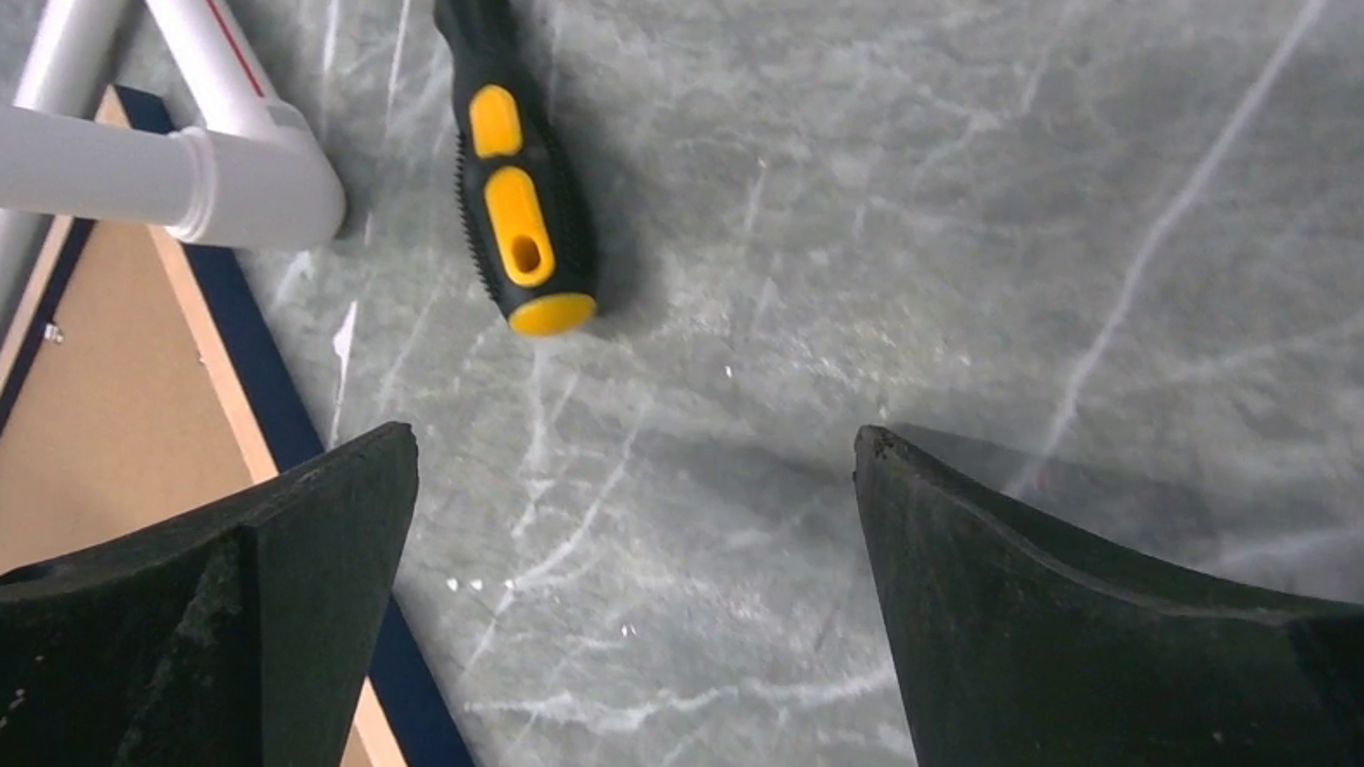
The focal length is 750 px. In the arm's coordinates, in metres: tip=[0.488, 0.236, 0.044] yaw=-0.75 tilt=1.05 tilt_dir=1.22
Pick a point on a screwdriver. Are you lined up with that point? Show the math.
Screwdriver: at (518, 192)
Spot straight below the gripper: (712, 435)
Offset right in the image ≈ -0.033 m
Offset up in the image ≈ 0.056 m
Image right, in the arm's axes = (cos(yaw), sin(yaw)) = (cos(-0.75), sin(-0.75)) = (0.732, -0.682)
Image up, in the arm's axes = (-sin(yaw), cos(yaw)) = (0.682, 0.732)
Move = offset right × image right + offset up × image up = -0.033 × (0.732, -0.682) + 0.056 × (0.682, 0.732) = (0.014, 0.063) m
Goal = tip + move = (0.488, 0.236) + (0.014, 0.063) = (0.502, 0.299) m
Distance to move = √(0.014² + 0.063²) = 0.065 m
Lined up (within 0.02 m)? 0.065 ≥ 0.02, so no
